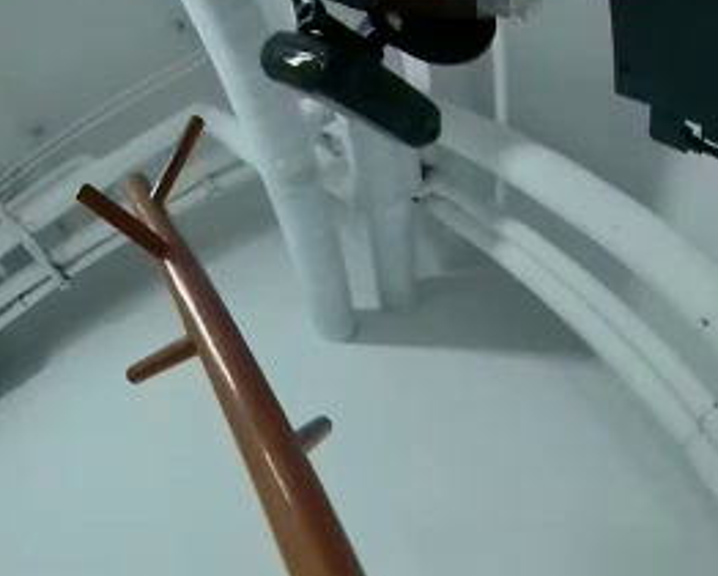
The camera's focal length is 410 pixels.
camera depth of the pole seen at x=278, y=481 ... 181 millimetres
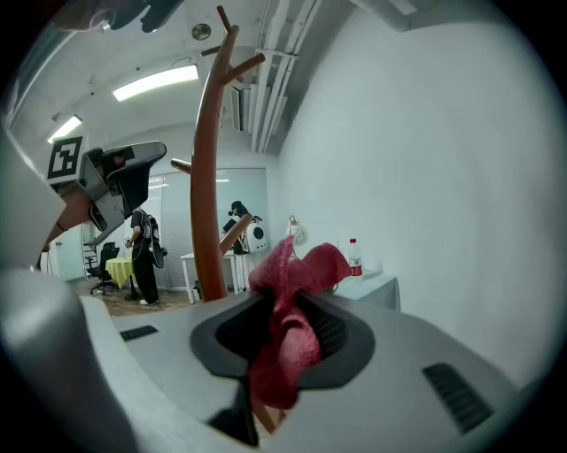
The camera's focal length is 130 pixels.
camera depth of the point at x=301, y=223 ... 1778 millimetres
